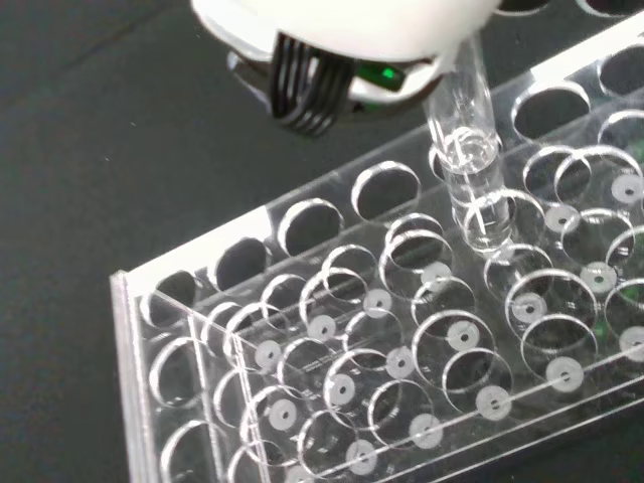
[request] Compared with the spot at pixel <18, 186>, is the spot at pixel <475, 327> farther from the camera?
[reply] no
[request] How far into the scene is the spot at pixel <388, 130>, counting from the camera? A rough figure will do.
[reply] roughly 0.27 metres
[request] Does the camera see the spot at pixel <382, 161> at a greater distance than the spot at pixel <124, 91>?
[reply] no
[request] How far away from the viewer does the spot at pixel <216, 74> sit? A rough figure will do.
[reply] roughly 0.32 metres
[request] how far between the spot at pixel <18, 186> and the spot at pixel <475, 327>
A rough figure will do.
[reply] roughly 0.27 metres
